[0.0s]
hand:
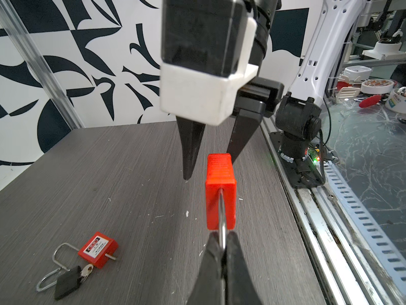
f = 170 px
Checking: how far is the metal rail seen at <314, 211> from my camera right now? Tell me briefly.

Maybe 0.312 meters.

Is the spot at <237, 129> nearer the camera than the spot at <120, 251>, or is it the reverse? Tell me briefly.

That would be the spot at <237, 129>.

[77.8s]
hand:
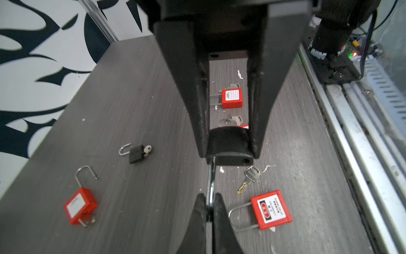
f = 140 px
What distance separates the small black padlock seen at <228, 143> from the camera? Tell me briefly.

Depth: 0.099 meters.

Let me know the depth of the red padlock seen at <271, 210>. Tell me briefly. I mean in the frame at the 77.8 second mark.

0.201 meters.

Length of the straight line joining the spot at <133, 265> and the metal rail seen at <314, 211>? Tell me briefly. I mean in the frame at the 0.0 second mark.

About 0.338 meters.

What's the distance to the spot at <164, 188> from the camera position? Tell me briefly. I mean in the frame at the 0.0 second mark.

The camera is 0.420 meters from the spot at <164, 188>.

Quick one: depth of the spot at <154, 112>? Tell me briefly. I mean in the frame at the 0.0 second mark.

I'd estimate 0.722 meters.

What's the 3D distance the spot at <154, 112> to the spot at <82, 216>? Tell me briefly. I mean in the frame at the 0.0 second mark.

They're about 0.434 meters apart.

